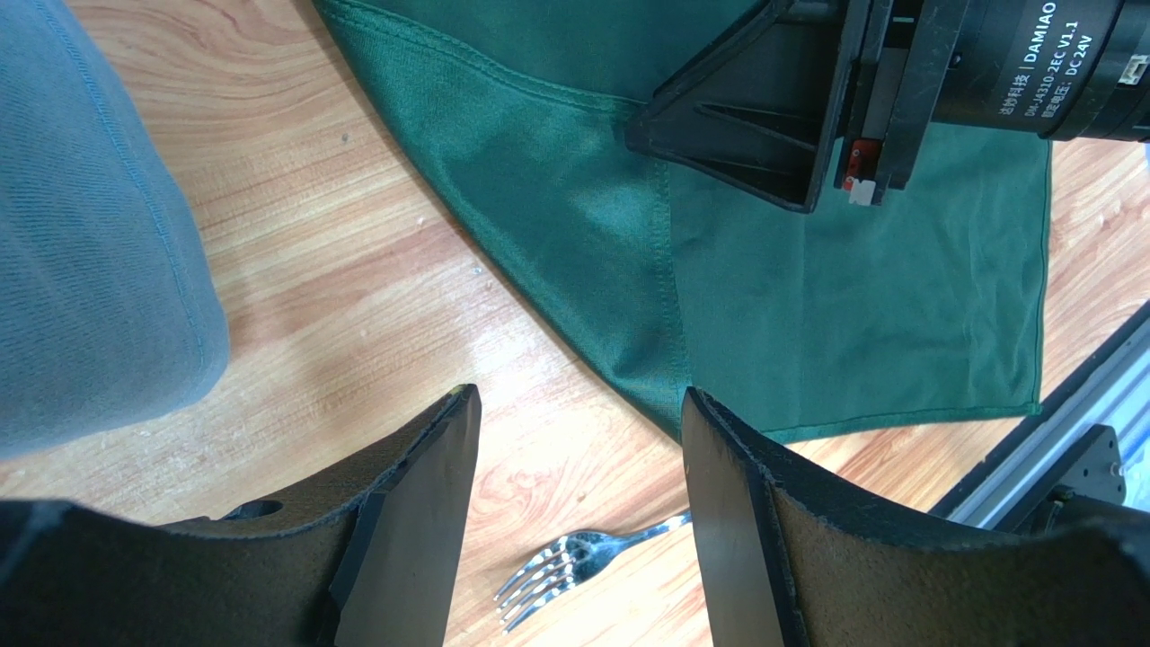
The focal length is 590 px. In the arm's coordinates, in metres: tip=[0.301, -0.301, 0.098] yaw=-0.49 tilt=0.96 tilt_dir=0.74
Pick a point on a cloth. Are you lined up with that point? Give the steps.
Cloth: at (848, 315)
Where the gripper would land if lowered straight down: (483, 377)
Gap right in the picture ≈ 0.204 m
Gap up in the picture ≈ 0.030 m
Picture right, in the arm's axes = (cos(yaw), sin(yaw)) = (cos(-0.49), sin(-0.49)) = (0.882, -0.471)
Picture up, in the arm's axes = (-sin(yaw), cos(yaw)) = (0.471, 0.882)
Move = gap right × picture right + gap up × picture up = 0.204 × (0.882, -0.471) + 0.030 × (0.471, 0.882) = (0.194, -0.070) m
New position = tip + move = (0.301, -0.301) + (0.194, -0.070) = (0.495, -0.371) m
Length of the move = √(0.194² + (-0.070)²) = 0.206 m
Lined up (within 0.02 m)? 0.206 ≥ 0.02, so no
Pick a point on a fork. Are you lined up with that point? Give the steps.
Fork: at (577, 555)
Where the gripper would land if lowered straight down: (483, 377)
Gap right in the picture ≈ 0.044 m
Gap up in the picture ≈ -0.078 m
Picture right, in the arm's axes = (cos(yaw), sin(yaw)) = (cos(-0.49), sin(-0.49)) = (0.882, -0.471)
Picture up, in the arm's axes = (-sin(yaw), cos(yaw)) = (0.471, 0.882)
Move = gap right × picture right + gap up × picture up = 0.044 × (0.882, -0.471) + (-0.078) × (0.471, 0.882) = (0.002, -0.090) m
New position = tip + move = (0.301, -0.301) + (0.002, -0.090) = (0.303, -0.391) m
Length of the move = √(0.002² + (-0.090)²) = 0.090 m
Lined up (within 0.02 m)? 0.090 ≥ 0.02, so no
